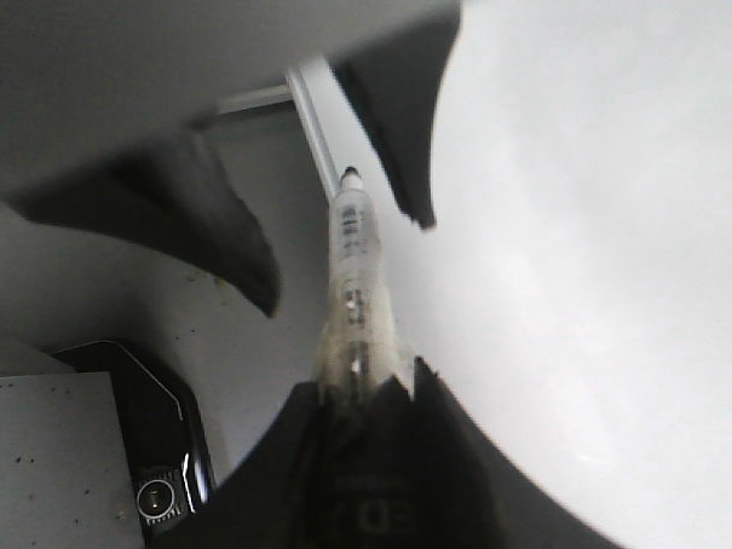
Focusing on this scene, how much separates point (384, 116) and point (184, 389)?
978 mm

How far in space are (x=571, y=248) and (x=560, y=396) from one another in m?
0.079

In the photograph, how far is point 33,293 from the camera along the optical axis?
1056 mm

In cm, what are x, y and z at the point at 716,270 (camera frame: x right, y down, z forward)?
(16.0, -0.2, 27.6)

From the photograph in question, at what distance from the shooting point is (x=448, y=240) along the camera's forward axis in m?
0.372

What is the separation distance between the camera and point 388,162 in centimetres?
14.4

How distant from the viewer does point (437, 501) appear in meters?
0.074

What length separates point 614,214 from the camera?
0.306 metres

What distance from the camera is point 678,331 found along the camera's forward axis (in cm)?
28.5

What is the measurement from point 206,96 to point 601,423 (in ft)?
0.916

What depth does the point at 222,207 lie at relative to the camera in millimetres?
136

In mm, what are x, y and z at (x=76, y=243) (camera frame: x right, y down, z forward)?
(-530, -57, 1095)

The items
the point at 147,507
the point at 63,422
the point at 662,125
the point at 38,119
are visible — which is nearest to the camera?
the point at 38,119

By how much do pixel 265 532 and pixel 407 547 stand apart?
0.016 meters

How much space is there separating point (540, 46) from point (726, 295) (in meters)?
0.164

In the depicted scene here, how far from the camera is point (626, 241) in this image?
11.89 inches

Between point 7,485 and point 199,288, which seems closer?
point 7,485

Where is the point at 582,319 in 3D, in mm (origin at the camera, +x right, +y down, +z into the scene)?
(113, 24, 315)

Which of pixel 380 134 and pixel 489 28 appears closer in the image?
pixel 380 134

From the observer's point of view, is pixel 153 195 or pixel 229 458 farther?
pixel 229 458

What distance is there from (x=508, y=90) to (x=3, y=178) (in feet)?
1.000

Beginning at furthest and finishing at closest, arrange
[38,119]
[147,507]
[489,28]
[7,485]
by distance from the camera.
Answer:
1. [147,507]
2. [7,485]
3. [489,28]
4. [38,119]

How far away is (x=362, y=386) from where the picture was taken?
10.9 cm
